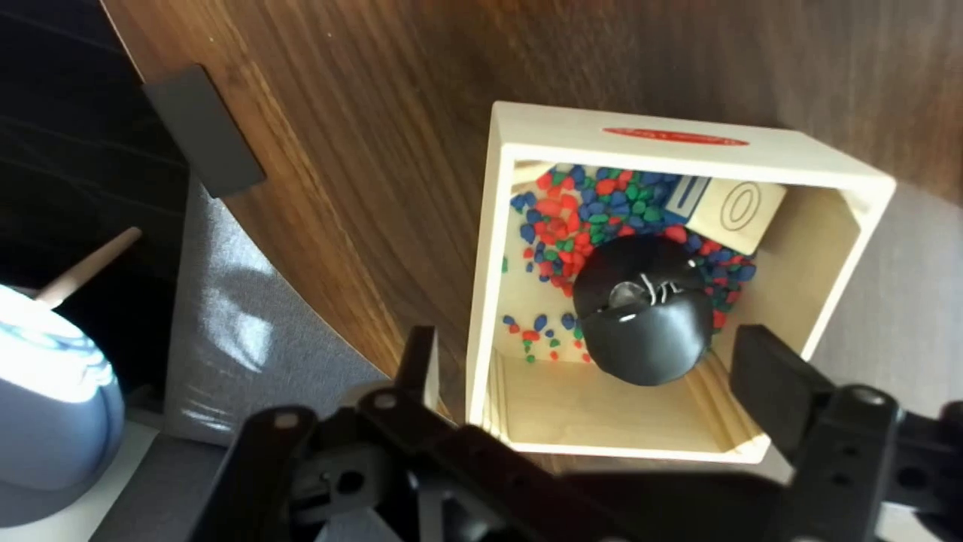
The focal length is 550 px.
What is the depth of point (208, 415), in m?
1.101
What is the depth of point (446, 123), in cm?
22.5
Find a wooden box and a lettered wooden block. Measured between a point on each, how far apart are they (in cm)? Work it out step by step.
Wooden box: at (560, 409), depth ≈ 25.5 cm
Lettered wooden block: at (724, 208), depth ≈ 21.0 cm
Gap in the image plane ≈ 10.4 cm
Depth gap = 25.5 − 21.0 = 4.5 cm
Straight-line distance = √(gap in the image plane² + depth gap²) = √(10.4² + 4.5²) = 11.3 cm
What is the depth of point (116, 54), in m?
1.127
